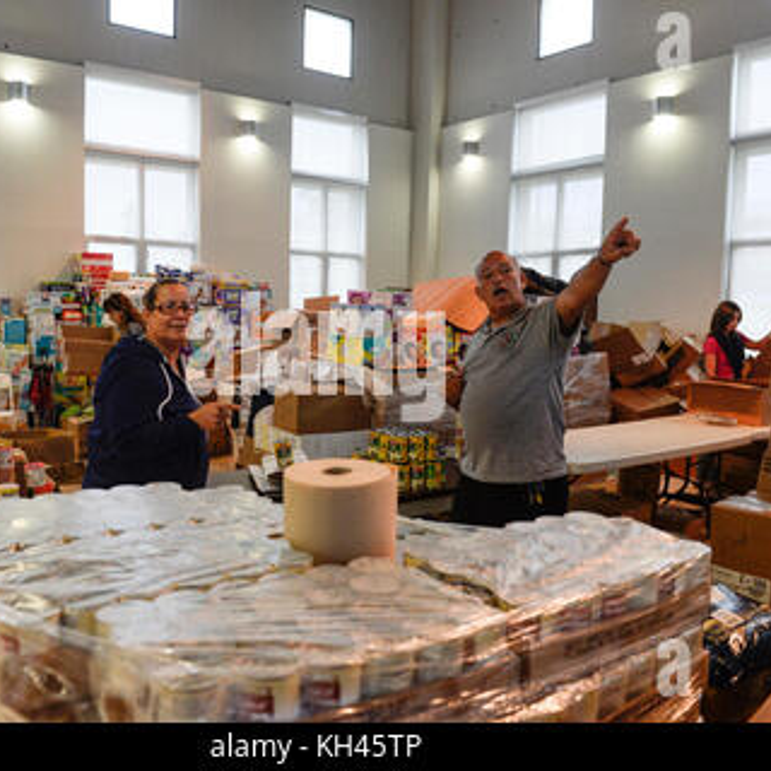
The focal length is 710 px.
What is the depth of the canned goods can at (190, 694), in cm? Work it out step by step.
Edges: (153, 695), (220, 695)
Real span ≈ 7.4 cm
Apparent span = 220 - 153 = 67 px
Distance = focal length * real span / apparent span = 710 * 7.4 / 67 = 78.4 cm
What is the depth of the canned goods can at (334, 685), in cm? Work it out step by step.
Edges: (299, 688), (360, 688)
Real span ≈ 7.2 cm
Apparent span = 360 - 299 = 61 px
Distance = focal length * real span / apparent span = 710 * 7.2 / 61 = 83.8 cm
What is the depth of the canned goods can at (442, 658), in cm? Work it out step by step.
Edges: (417, 660), (462, 660)
Real span ≈ 5.8 cm
Apparent span = 462 - 417 = 45 px
Distance = focal length * real span / apparent span = 710 * 5.8 / 45 = 91.5 cm
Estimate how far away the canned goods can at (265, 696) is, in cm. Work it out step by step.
Edges: (238, 688), (299, 688)
Real span ≈ 7.0 cm
Apparent span = 299 - 238 = 61 px
Distance = focal length * real span / apparent span = 710 * 7.0 / 61 = 81.5 cm
